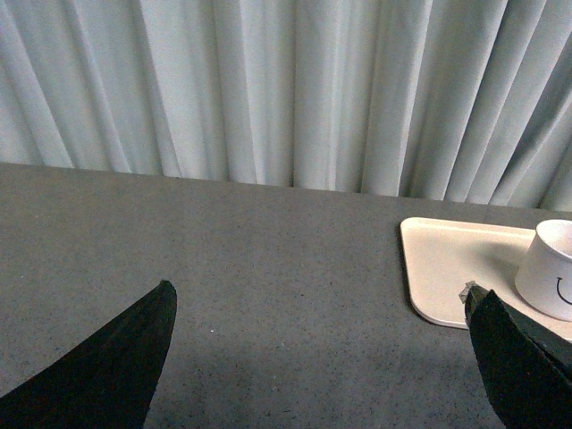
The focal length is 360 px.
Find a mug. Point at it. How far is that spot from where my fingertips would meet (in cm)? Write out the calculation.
Where the fingertips would meet: pixel (317, 294), depth: about 10.2 cm
Mug: pixel (542, 281), depth: about 40.9 cm
Ahead = object depth - fingertip depth = 40.9 - 10.2 = 30.7 cm
Right of the fingertips: about 28.9 cm
Down from the fingertips: about 5.0 cm
Distance = sqrt(ahead^2 + right^2 + down^2) = sqrt(30.7^2 + 28.9^2 + 5.0^2) = 42.5 cm
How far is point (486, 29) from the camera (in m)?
0.49
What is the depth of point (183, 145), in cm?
68.0
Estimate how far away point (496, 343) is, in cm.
8.6
